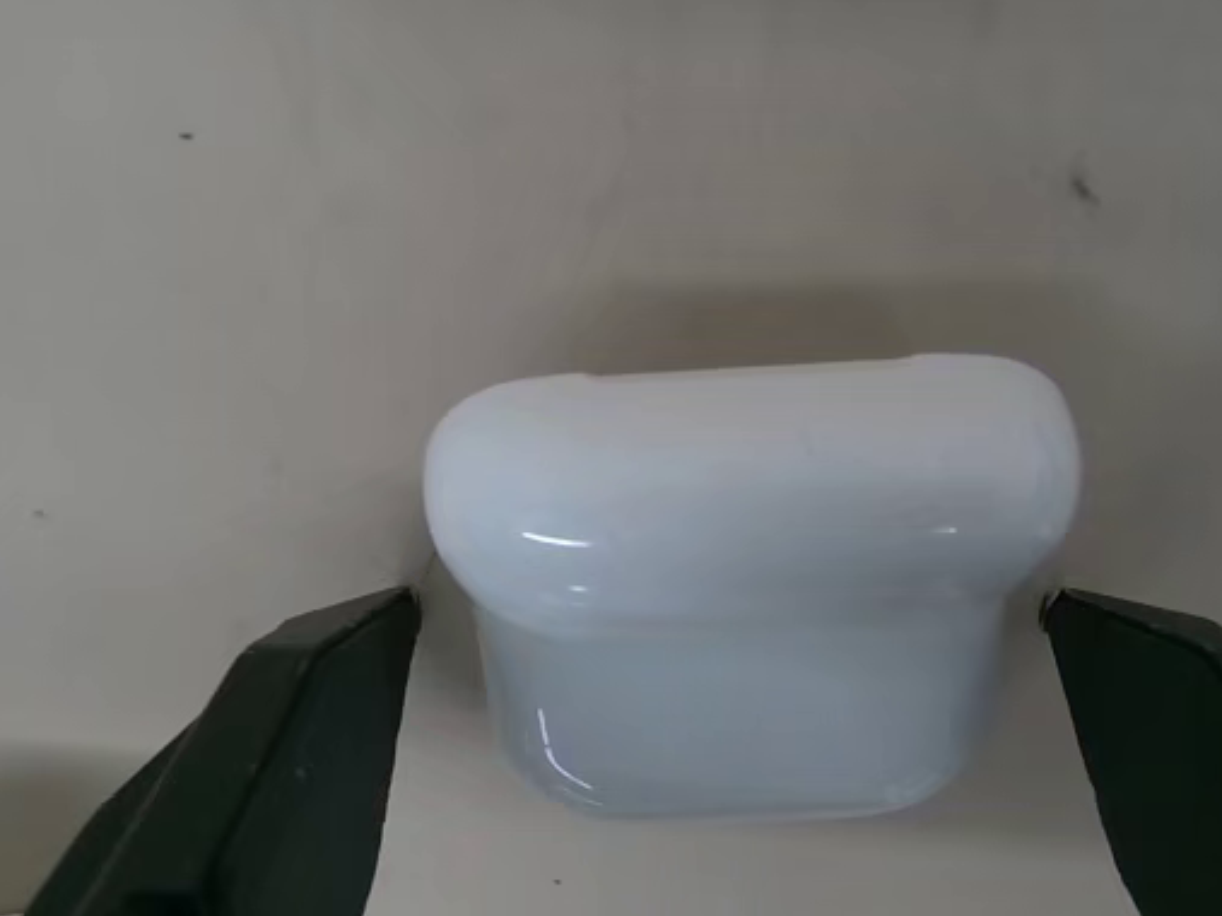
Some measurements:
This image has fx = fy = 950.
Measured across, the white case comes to 4.3 cm.
